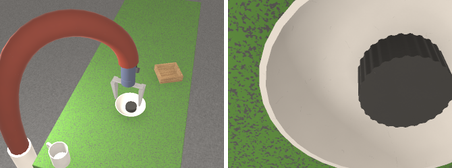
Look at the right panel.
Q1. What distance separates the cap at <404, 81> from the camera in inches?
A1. 5.3

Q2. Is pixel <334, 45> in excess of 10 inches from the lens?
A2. no

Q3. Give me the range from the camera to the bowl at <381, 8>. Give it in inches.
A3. 5.2

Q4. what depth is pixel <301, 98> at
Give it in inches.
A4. 6.3

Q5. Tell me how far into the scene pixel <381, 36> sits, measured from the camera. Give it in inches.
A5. 5.6

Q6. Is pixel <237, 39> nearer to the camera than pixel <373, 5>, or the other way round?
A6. pixel <373, 5>

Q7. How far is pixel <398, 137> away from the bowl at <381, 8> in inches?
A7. 3.6

